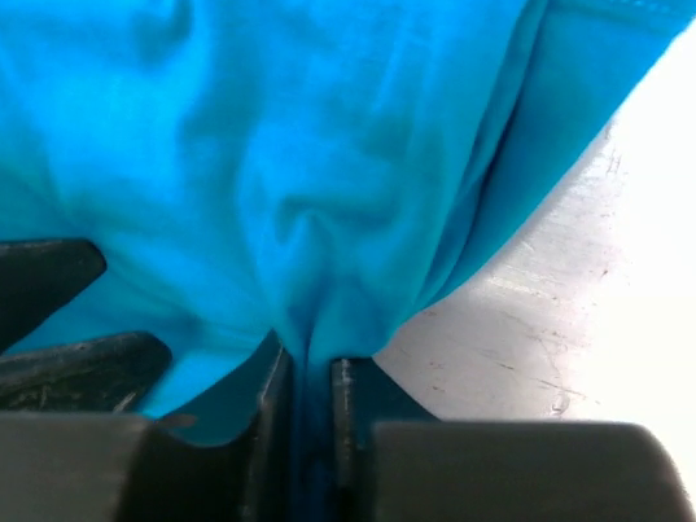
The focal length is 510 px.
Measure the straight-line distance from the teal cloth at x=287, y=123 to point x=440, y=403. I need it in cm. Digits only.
8.5
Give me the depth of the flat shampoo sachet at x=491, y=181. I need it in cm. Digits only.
No flat shampoo sachet in this image
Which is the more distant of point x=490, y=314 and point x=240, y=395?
point x=490, y=314
